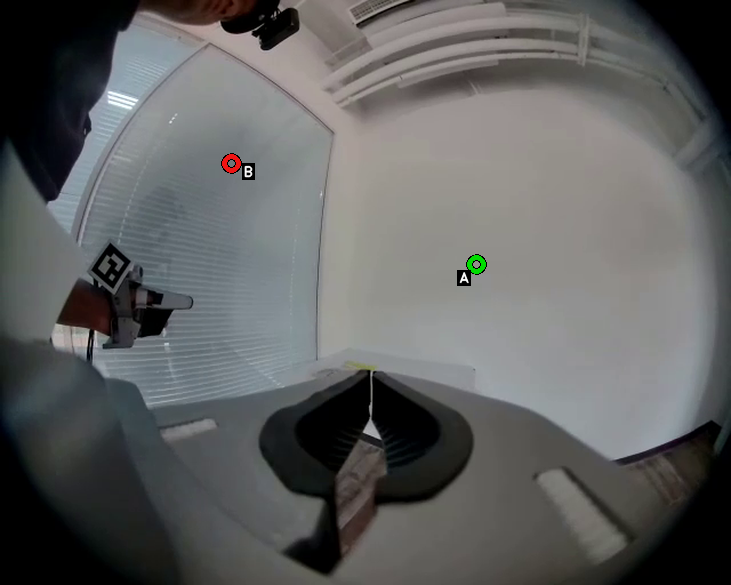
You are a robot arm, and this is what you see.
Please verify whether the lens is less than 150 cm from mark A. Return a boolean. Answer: True
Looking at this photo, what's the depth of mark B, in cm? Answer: 53.0 cm.
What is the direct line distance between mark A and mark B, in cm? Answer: 119.2 cm.
